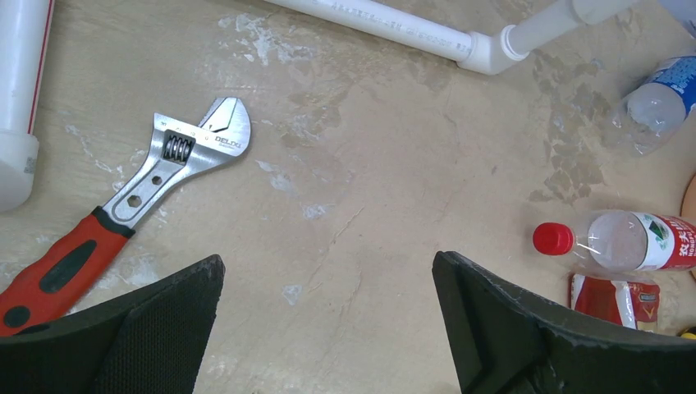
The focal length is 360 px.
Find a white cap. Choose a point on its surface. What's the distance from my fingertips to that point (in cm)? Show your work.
Where the fingertips would meet: at (334, 257), depth ≈ 14.8 cm
White cap: at (18, 144), depth ≈ 21.8 cm
Forward = object depth - fingertip depth = 21.8 - 14.8 = 7.0 cm
Right of the fingertips ≈ -20.1 cm
Down from the fingertips ≈ -5.8 cm
Distance = √(forward² + right² + down²) = √(7.0² + (-20.1)² + (-5.8)²) = 22.1 cm
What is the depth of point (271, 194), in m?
0.291
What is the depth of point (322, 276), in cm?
30.2
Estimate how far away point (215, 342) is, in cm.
27.2
